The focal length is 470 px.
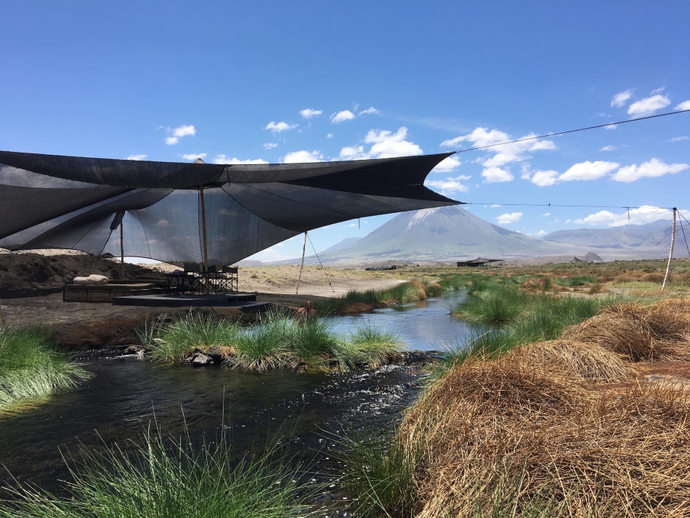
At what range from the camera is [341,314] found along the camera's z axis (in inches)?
561

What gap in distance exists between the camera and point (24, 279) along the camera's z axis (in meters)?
15.9

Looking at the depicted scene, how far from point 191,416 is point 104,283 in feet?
37.4

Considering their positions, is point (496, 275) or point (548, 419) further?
point (496, 275)

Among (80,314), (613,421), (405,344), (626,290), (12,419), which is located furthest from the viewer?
(626,290)

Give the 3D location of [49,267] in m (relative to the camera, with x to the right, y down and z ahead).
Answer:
(-10.86, 0.32, 17.11)

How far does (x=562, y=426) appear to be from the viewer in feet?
9.18

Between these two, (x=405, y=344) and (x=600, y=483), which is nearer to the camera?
(x=600, y=483)

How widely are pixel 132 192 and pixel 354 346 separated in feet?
32.0

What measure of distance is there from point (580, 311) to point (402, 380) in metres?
4.75

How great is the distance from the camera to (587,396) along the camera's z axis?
132 inches

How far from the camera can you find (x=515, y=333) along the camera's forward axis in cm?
706

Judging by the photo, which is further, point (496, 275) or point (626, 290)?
point (496, 275)

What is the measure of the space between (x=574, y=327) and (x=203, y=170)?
826 centimetres

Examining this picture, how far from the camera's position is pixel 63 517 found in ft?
7.51

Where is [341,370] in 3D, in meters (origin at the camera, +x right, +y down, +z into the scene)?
(-0.06, 1.75, 7.34)

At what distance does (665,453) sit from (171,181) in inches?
433

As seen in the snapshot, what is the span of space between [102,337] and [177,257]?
1113cm

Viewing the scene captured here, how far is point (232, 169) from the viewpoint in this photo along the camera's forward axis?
35.6 ft

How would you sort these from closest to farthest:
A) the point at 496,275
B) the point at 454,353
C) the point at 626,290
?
1. the point at 454,353
2. the point at 626,290
3. the point at 496,275

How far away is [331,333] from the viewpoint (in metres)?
8.34

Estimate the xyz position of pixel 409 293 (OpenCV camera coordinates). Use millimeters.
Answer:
(2812, 1525, 20406)

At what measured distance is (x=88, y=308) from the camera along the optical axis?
12.2 m
